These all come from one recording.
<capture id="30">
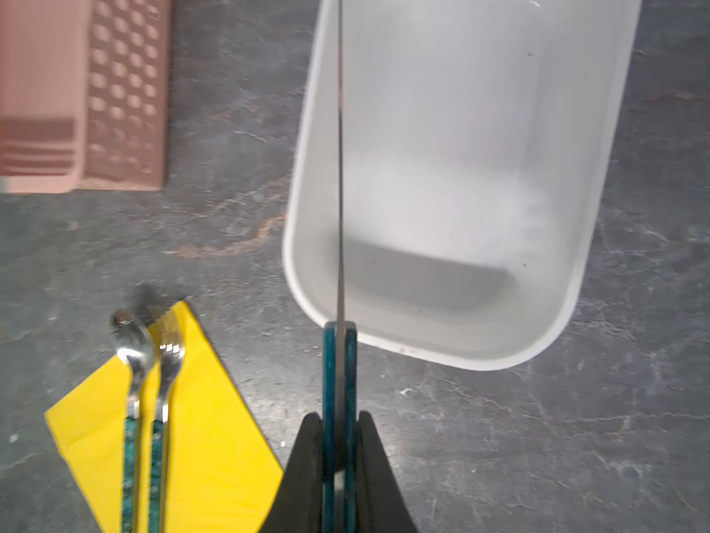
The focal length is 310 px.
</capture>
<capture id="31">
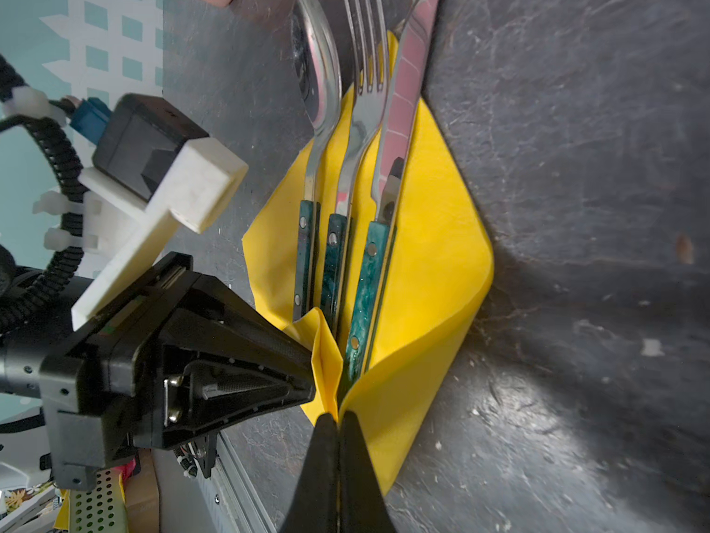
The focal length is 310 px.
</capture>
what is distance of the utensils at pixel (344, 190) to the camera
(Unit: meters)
approx. 0.157 meters
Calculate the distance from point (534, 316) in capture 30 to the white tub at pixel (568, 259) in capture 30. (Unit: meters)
approx. 0.036 meters
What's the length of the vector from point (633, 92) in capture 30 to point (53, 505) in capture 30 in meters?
approx. 0.606 meters
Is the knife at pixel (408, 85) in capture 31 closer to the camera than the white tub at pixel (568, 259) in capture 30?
yes
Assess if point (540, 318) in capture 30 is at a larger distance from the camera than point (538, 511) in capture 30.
no
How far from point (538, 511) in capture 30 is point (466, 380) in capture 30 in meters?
approx. 0.100 meters
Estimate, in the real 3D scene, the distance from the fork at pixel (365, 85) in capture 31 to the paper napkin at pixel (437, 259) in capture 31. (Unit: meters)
approx. 0.088 meters
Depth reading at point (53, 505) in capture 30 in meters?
approx. 0.311 meters
